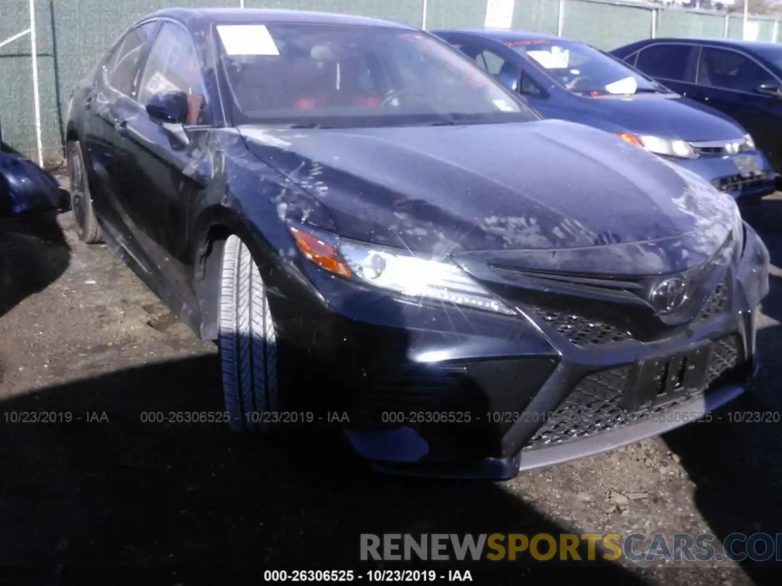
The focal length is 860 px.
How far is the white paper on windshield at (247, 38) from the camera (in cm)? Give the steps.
Opposite edges: (216, 26), (279, 54)
Real size: about 30.7 cm
Apparent size = sqrt((279 - 216)^2 + (54 - 26)^2) = 69 px
Distance from the camera = focal length * real size / apparent size = 860 * 30.7 / 69 = 382.6 cm
